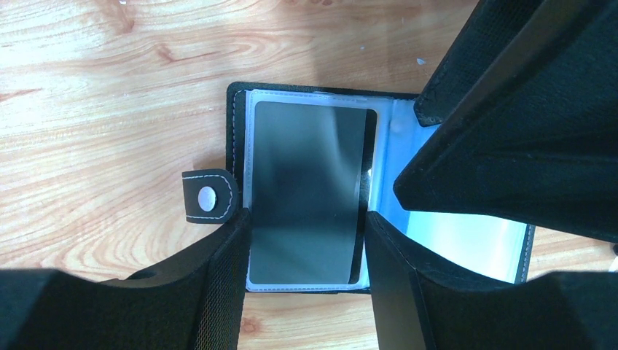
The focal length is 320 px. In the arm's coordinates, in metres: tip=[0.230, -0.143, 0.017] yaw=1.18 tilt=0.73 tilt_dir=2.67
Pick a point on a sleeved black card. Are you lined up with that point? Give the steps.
Sleeved black card: at (310, 168)
Going straight down, the gripper lands at: (312, 216)
Gap right in the picture ≈ -0.002 m
Gap up in the picture ≈ 0.023 m
Picture right, in the arm's axes = (cos(yaw), sin(yaw)) = (cos(1.18), sin(1.18)) = (0.381, 0.925)
Picture up, in the arm's axes = (-sin(yaw), cos(yaw)) = (-0.925, 0.381)
Move = gap right · picture right + gap up · picture up = -0.002 · (0.381, 0.925) + 0.023 · (-0.925, 0.381) = (-0.022, 0.007) m
Target = tip + move = (0.230, -0.143) + (-0.022, 0.007) = (0.208, -0.136) m
Length of the move = √((-0.022)² + 0.007²) = 0.023 m
Lined up (within 0.02 m)? 0.023 ≥ 0.02, so no
